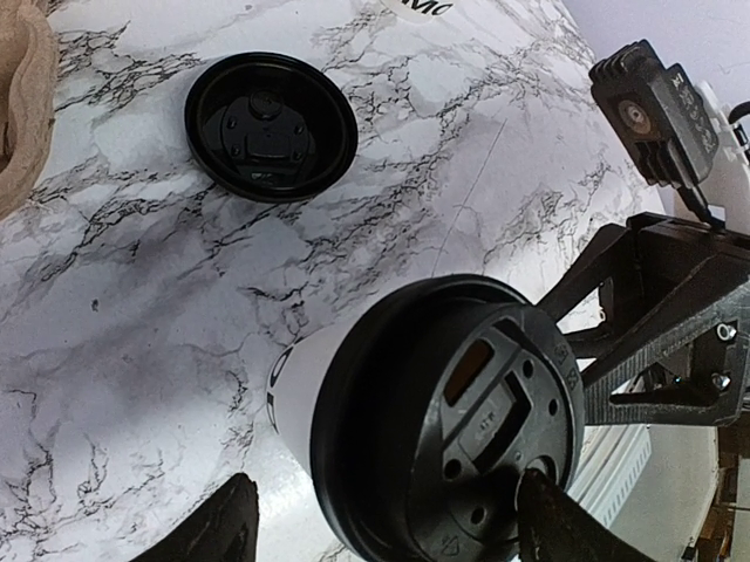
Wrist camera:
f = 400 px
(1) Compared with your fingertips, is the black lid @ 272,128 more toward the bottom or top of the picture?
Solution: top
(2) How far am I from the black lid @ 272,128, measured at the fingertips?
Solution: 184 mm
